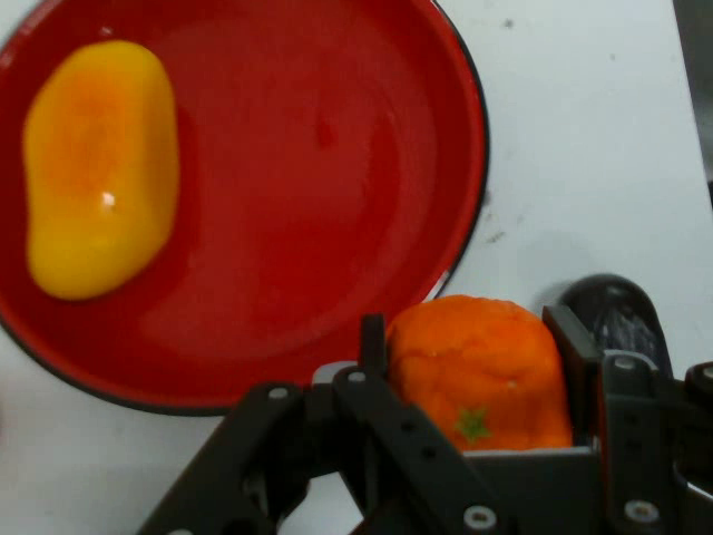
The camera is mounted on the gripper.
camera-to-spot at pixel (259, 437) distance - 12.3 centimetres
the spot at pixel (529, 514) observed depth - 10.1 centimetres
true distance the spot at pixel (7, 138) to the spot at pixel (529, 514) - 30.1 centimetres
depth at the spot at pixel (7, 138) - 31.5 centimetres
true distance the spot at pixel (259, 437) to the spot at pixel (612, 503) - 6.0 centimetres
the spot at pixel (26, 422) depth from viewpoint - 30.9 centimetres
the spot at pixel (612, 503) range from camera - 9.4 centimetres
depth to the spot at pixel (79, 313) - 30.8 centimetres
